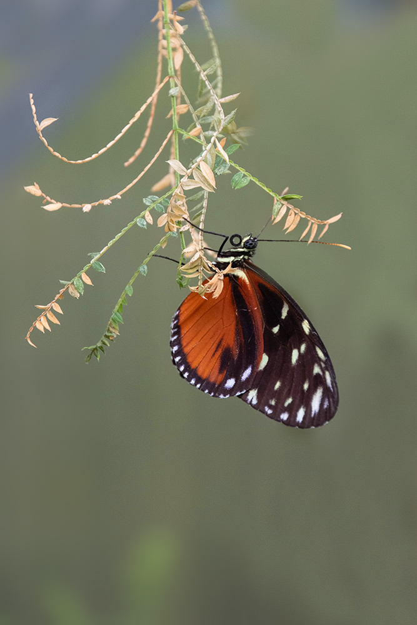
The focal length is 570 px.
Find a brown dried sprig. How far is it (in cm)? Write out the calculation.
Pixel: (56, 306)
Opposite edges: (25, 339), (86, 274)
Apparent size = sqrt((86 - 25)^2 + (339 - 274)^2) = 89 px
Real size ≈ 2.3 cm
Distance from the camera = focal length * real size / apparent size = 570 * 2.3 / 89 = 14.7 cm
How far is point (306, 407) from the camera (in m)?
0.205
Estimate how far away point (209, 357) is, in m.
0.198
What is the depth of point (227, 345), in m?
0.197
